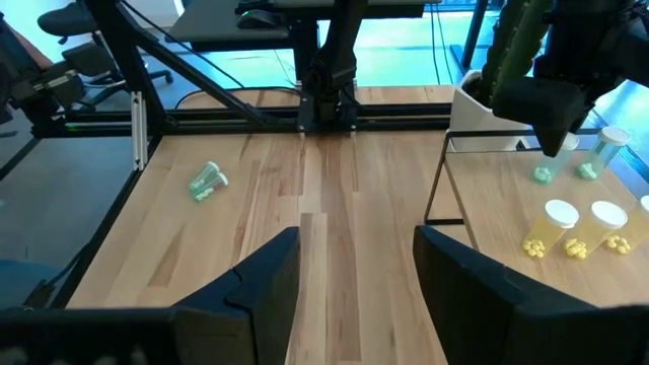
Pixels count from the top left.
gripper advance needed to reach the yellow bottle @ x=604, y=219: 0.153 m
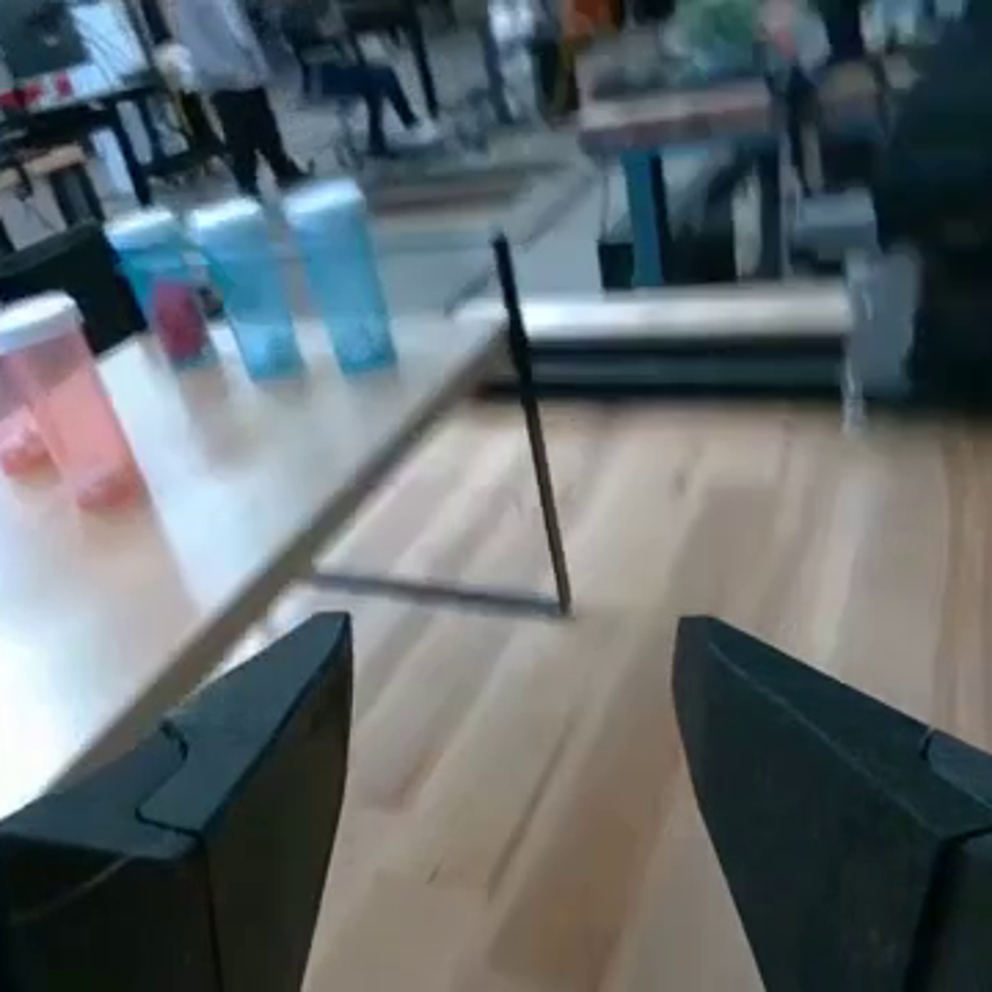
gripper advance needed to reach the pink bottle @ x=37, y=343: 0.158 m
